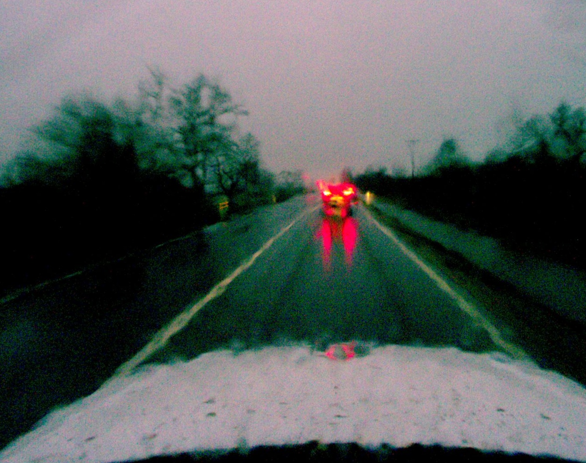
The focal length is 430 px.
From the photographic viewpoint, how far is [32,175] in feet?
57.5

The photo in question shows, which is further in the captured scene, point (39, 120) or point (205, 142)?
point (205, 142)

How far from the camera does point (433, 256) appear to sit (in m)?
9.26

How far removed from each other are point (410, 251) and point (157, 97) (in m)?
22.8

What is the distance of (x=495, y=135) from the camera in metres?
15.5

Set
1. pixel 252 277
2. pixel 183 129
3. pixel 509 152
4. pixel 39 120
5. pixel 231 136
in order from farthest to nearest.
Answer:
pixel 231 136 > pixel 183 129 > pixel 39 120 > pixel 509 152 > pixel 252 277

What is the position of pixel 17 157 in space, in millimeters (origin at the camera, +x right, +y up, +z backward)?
(-10100, 2729, -16626)

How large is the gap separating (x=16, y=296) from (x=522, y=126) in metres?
15.6

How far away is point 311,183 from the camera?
2146 centimetres

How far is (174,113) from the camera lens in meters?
28.2

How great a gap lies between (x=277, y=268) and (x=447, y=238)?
661 centimetres

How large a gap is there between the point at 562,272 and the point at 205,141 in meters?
24.1

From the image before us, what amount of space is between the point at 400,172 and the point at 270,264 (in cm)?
3680

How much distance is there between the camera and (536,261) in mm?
8834

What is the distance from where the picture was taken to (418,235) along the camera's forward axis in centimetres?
1325

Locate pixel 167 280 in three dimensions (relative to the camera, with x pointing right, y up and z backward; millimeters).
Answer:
(-2085, -792, -7635)

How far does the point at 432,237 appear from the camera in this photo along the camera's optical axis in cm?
1239

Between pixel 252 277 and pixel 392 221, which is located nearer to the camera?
pixel 252 277

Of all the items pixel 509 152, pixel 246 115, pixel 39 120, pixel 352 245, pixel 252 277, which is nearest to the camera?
pixel 252 277

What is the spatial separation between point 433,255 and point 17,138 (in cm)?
1530

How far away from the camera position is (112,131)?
57.7 feet

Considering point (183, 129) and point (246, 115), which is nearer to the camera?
point (183, 129)

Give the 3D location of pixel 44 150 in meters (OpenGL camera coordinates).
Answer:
(-9.59, 3.16, -17.40)
